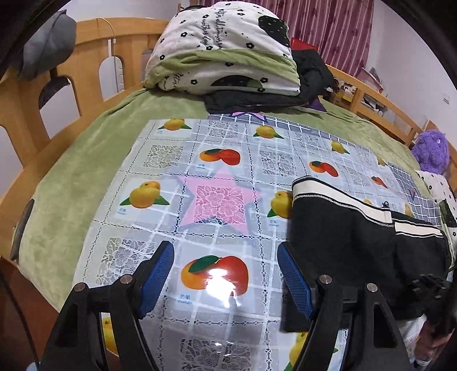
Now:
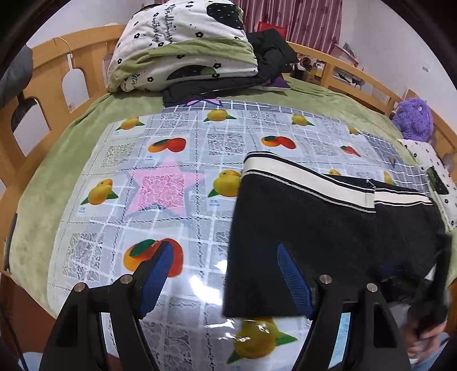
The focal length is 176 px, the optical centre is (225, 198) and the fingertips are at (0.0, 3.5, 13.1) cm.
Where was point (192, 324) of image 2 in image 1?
[254, 341]
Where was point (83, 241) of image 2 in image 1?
[126, 249]
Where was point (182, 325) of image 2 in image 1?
[244, 342]
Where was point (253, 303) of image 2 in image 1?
[301, 316]
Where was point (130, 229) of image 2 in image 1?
[187, 242]
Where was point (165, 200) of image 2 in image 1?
[225, 215]
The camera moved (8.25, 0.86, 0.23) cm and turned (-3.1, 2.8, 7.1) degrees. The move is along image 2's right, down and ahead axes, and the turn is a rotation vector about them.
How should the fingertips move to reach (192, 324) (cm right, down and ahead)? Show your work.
Match in image 1: (254, 341)
Lens distortion: too large to triangulate
Estimated depth ≈ 15.9 cm
Right of the camera ≈ -3.7 cm
Down from the camera ≈ 14.3 cm
From the fingertips = (right, down, depth) − fingertips = (-3.7, 14.3, 15.9) − (0.0, 3.5, 13.1) = (-3.7, 10.8, 2.8) cm
Is that point where the fingertips would close? no
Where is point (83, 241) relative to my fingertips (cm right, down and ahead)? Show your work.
Match in image 1: (126, 249)
Lens distortion: too large to triangulate
Estimated depth ≈ 20.1 cm
Right of the camera ≈ -21.9 cm
Down from the camera ≈ 6.6 cm
From the fingertips = (right, down, depth) − fingertips = (-21.9, 6.6, 20.1) − (0.0, 3.5, 13.1) = (-21.9, 3.1, 7.0) cm
Is that point where the fingertips would close? no
